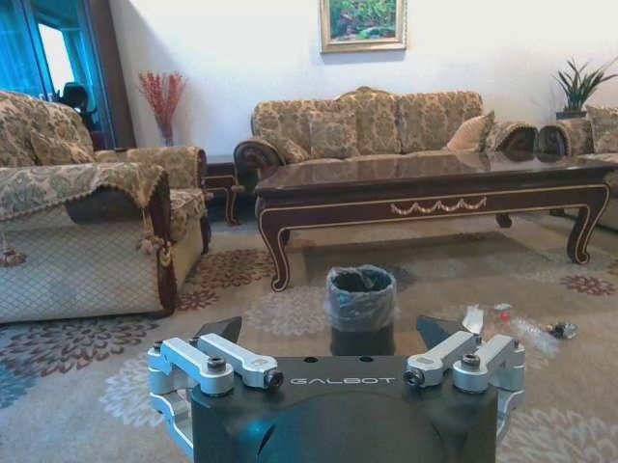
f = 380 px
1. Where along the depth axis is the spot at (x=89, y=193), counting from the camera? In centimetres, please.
Somewhere near 130.7 centimetres.
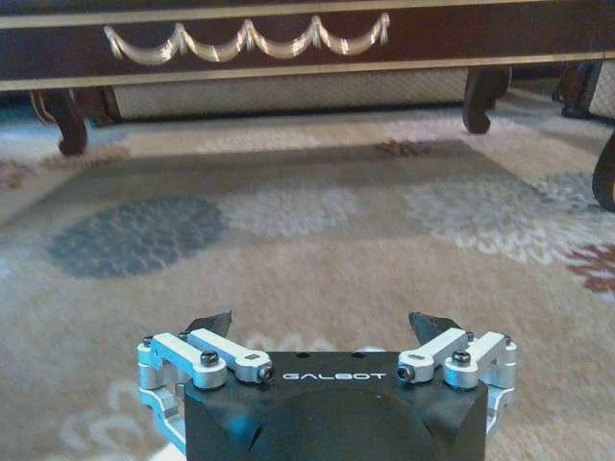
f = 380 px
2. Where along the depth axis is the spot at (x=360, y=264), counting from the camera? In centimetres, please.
Somewhere near 67.5 centimetres.
